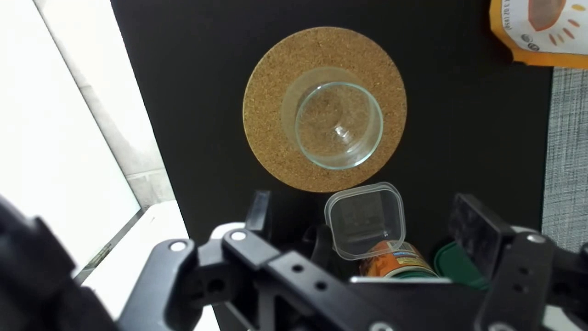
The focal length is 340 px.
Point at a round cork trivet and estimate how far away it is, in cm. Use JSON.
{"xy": [327, 46], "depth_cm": 35.3}
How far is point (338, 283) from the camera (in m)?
0.086
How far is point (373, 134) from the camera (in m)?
0.293
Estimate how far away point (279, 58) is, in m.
0.354
